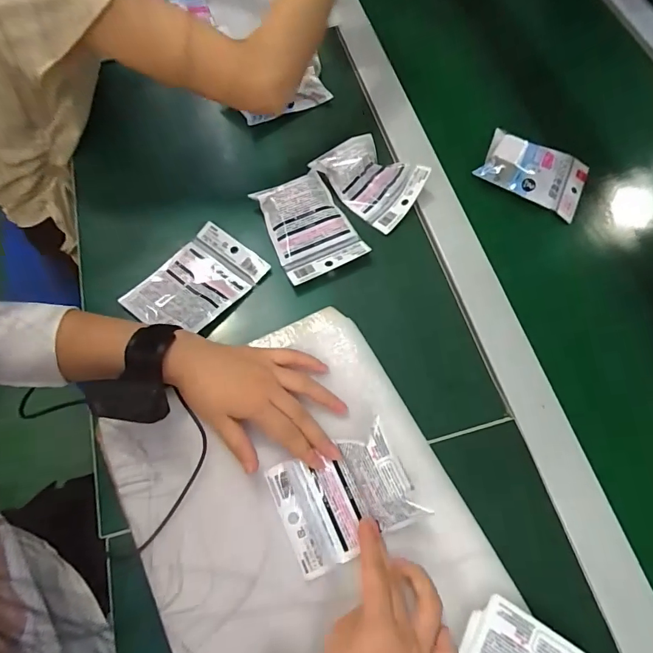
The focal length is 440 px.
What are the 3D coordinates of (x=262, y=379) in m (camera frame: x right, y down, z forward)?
(-0.060, 0.049, 0.415)

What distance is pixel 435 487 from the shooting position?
41.3 centimetres

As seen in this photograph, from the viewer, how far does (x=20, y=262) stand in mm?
638

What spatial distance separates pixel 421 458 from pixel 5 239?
0.620 meters

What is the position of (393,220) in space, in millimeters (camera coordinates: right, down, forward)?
(81, -128, 536)

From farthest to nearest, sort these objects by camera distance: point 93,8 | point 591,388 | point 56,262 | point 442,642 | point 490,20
point 490,20 > point 56,262 > point 591,388 > point 93,8 > point 442,642

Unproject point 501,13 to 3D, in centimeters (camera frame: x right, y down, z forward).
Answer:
(31.4, -56.1, 79.6)

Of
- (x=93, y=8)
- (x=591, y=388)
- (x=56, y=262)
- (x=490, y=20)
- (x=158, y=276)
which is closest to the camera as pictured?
(x=93, y=8)

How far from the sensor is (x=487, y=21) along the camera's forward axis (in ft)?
2.632

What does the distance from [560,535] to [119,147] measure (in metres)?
0.674

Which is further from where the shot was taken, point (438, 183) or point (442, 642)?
point (438, 183)

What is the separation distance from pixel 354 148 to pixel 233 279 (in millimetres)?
218

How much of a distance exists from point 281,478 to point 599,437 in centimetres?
38.9

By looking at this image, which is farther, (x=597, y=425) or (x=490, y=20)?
(x=490, y=20)

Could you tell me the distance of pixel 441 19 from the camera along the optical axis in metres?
0.808

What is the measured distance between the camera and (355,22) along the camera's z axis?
666 mm

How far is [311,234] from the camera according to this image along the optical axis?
51.1 cm

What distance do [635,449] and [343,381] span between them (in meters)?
0.349

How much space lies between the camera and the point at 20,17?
409 mm

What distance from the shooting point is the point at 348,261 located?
504mm

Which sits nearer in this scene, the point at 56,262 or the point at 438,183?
the point at 438,183

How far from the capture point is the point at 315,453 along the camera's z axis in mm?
412

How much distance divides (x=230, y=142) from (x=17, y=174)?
272 mm
